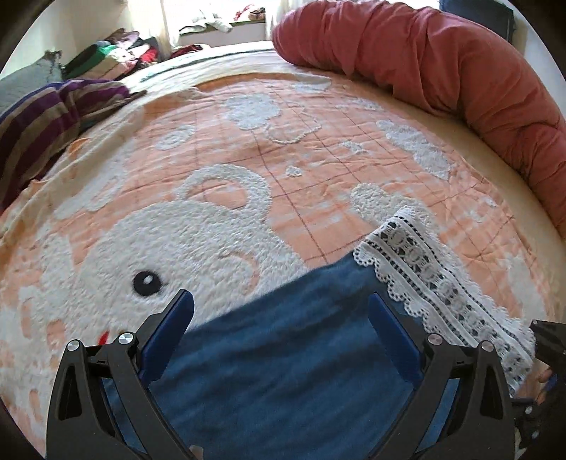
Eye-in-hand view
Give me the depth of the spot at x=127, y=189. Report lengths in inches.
Around 8.7in.
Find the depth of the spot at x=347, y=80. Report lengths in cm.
That's 43.5cm.
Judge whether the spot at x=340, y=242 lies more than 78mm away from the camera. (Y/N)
Y
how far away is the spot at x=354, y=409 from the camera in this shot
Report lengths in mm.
It's about 93mm away.
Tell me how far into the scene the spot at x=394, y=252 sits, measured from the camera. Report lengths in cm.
Its depth is about 14.7cm.
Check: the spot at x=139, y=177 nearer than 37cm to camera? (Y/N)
Y
